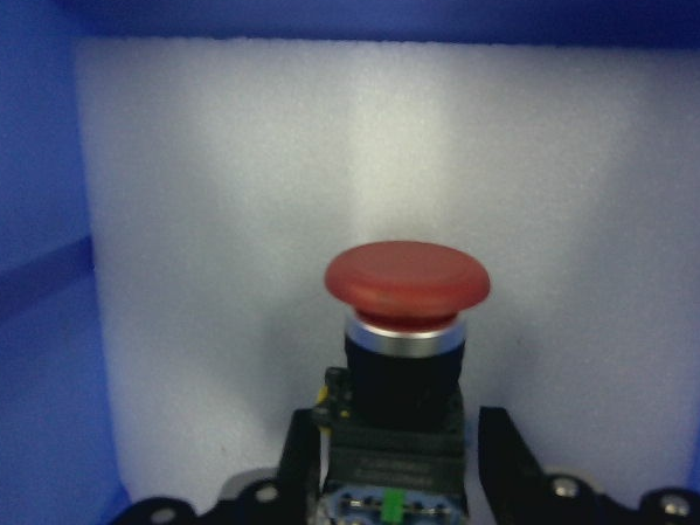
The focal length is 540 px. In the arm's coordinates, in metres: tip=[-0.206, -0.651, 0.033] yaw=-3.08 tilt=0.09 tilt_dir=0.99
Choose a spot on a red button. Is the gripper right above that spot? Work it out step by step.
Red button: pixel (401, 284)
Going straight down, the gripper lands at: (398, 440)
Offset right in the image ~ 0.000 m
Offset up in the image ~ 0.055 m
Image right, in the arm's axes = (cos(yaw), sin(yaw)) = (cos(-3.08), sin(-3.08)) = (-0.998, -0.062)
Image up, in the arm's axes = (-sin(yaw), cos(yaw)) = (0.062, -0.998)
Move = offset right * image right + offset up * image up = 0.000 * (-0.998, -0.062) + 0.055 * (0.062, -0.998) = (0.003, -0.055) m
Goal = tip + move = (-0.206, -0.651) + (0.003, -0.055) = (-0.203, -0.706) m
Length of the move = sqrt(0.003**2 + (-0.055)**2) = 0.055 m
Lined up (within 0.02 m)? 0.055 >= 0.02, so no
